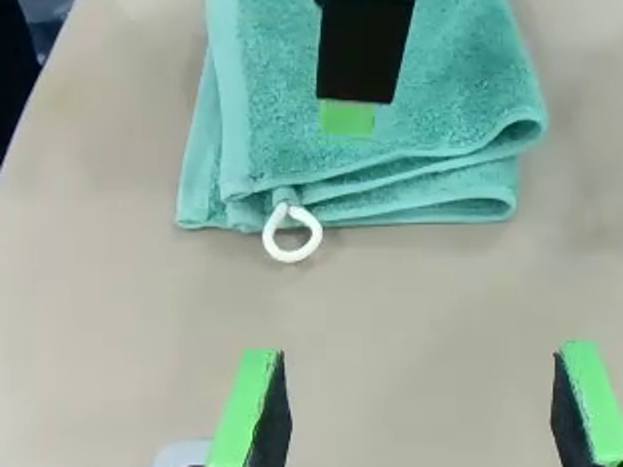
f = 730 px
Taking depth into account, pixel 367,227 and the towel @ 459,83 are 9.5 centimetres apart.
Between pixel 315,463 and pixel 259,69, the one lying at greater depth is pixel 259,69.
The towel @ 459,83 has a depth from the camera of 38.6 centimetres.
The distance between the lens and pixel 617,253 is 34.2 centimetres.
